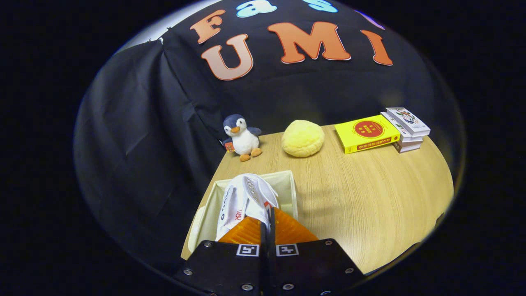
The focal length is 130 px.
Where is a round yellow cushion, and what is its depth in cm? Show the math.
Location: (303, 138)
Edges: (284, 131), (321, 147)
Size in pixels = √((321 - 284)² + (147 - 131)²) = 40 px
Real size ≈ 15.3 cm
Depth = focal length × real size / size in pixels = 130 × 15.3 / 40 = 49.7 cm
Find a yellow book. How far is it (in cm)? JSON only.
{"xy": [366, 132], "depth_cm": 43.7}
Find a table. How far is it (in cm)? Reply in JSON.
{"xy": [370, 197], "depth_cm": 29.6}
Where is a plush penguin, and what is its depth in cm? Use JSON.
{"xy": [243, 137], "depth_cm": 56.8}
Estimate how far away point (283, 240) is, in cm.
7.9
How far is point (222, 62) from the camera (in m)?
0.55
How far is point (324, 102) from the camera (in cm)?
60.4
